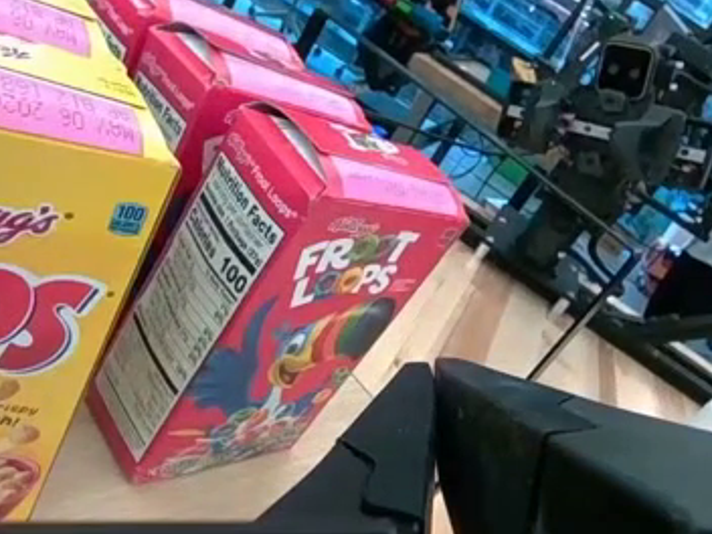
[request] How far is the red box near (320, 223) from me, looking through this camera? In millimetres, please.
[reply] 170
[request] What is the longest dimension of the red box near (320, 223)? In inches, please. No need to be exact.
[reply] 5
